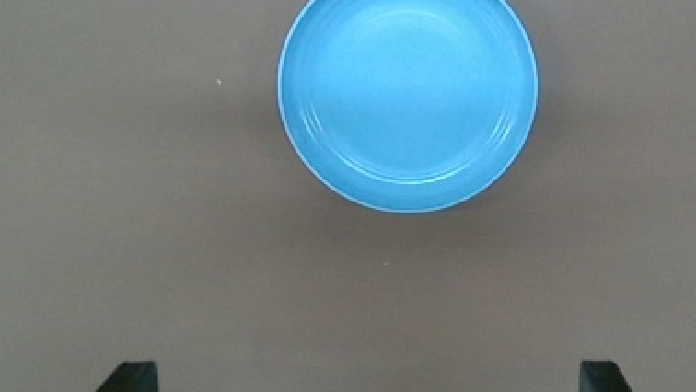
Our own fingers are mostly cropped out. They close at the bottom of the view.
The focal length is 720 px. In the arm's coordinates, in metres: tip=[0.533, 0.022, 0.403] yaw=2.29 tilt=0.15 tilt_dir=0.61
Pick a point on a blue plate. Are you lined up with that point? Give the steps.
Blue plate: at (407, 83)
Going straight down, the gripper lands at: (411, 62)
Error right in the picture ≈ -0.004 m
Error up in the picture ≈ -0.017 m
Picture right, in the arm's axes = (cos(yaw), sin(yaw)) = (cos(2.29), sin(2.29)) = (-0.659, 0.752)
Picture up, in the arm's axes = (-sin(yaw), cos(yaw)) = (-0.752, -0.659)
Move = error right × picture right + error up × picture up = -0.004 × (-0.659, 0.752) + (-0.017) × (-0.752, -0.659) = (0.015, 0.008) m
Goal = tip + move = (0.533, 0.022) + (0.015, 0.008) = (0.548, 0.030) m
Distance to move = √(0.015² + 0.008²) = 0.017 m
Lined up (within 0.02 m)? 0.017 < 0.02, so yes
